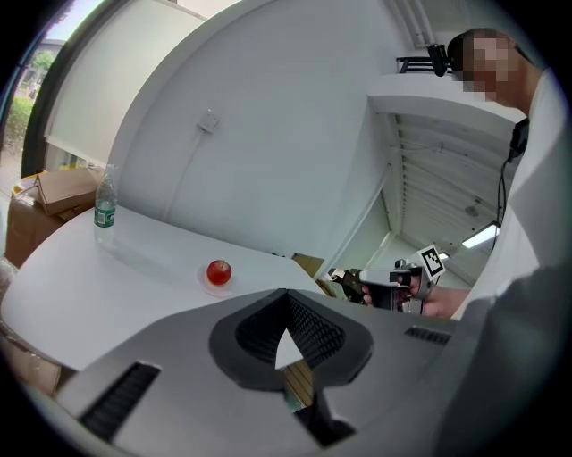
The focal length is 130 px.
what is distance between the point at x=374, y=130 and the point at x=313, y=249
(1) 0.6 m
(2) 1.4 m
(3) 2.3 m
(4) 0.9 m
2

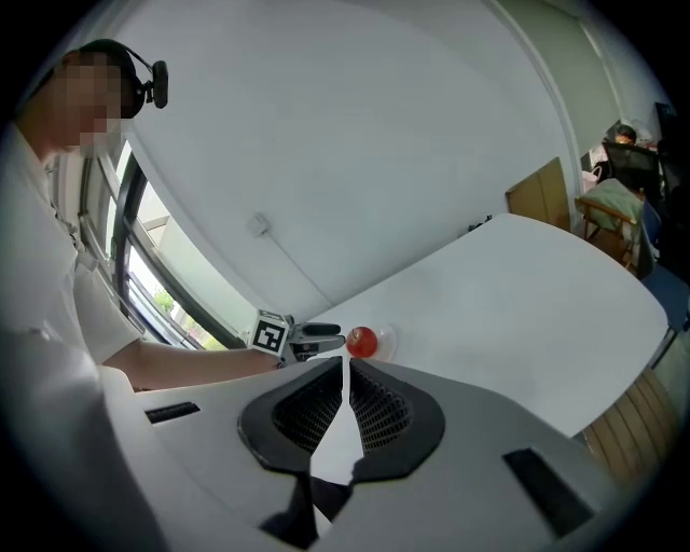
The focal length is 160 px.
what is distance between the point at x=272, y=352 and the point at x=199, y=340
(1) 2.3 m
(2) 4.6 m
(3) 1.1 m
1

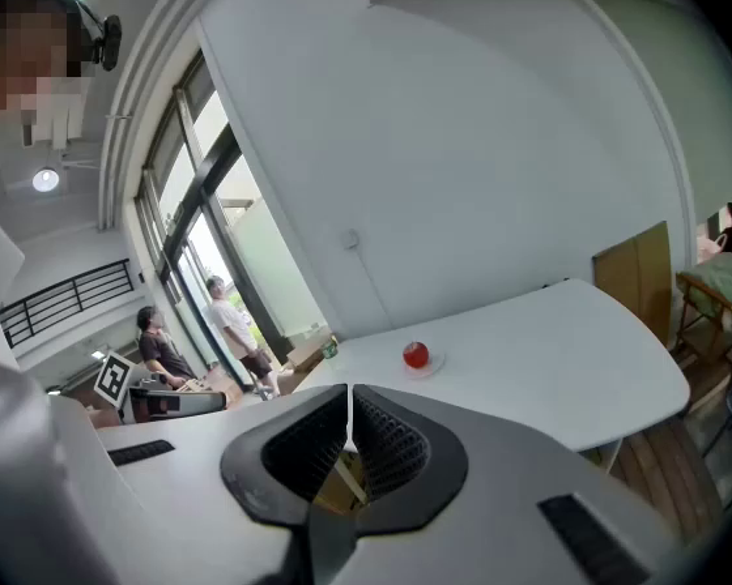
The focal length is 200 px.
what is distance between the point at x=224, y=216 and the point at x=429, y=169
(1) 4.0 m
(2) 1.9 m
2

